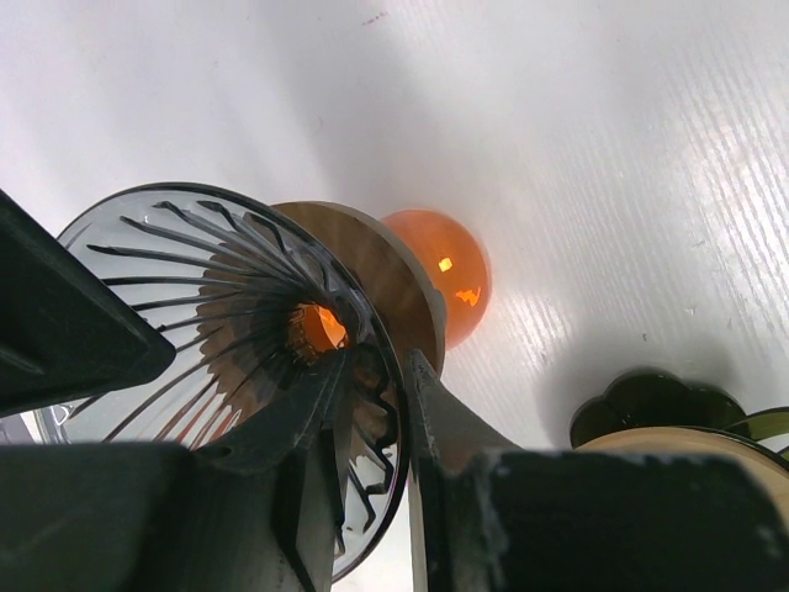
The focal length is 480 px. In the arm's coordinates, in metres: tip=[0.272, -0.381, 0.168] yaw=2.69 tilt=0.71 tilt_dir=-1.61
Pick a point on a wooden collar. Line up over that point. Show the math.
Wooden collar: pixel (401, 278)
Spot straight below the gripper: (478, 269)
Error right in the image ≈ 0.002 m
Error up in the image ≈ 0.022 m
Image right, in the arm's axes = (cos(yaw), sin(yaw)) = (cos(2.69), sin(2.69)) = (-0.900, 0.436)
Image up, in the arm's axes = (-sin(yaw), cos(yaw)) = (-0.436, -0.900)
Move = error right * image right + error up * image up = 0.002 * (-0.900, 0.436) + 0.022 * (-0.436, -0.900) = (-0.011, -0.019) m
New position = tip + move = (0.272, -0.381) + (-0.011, -0.019) = (0.261, -0.400) m
Distance to move = sqrt((-0.011)^2 + (-0.019)^2) = 0.022 m
Lined up before the move (within 0.02 m)? 0.022 >= 0.02, so no
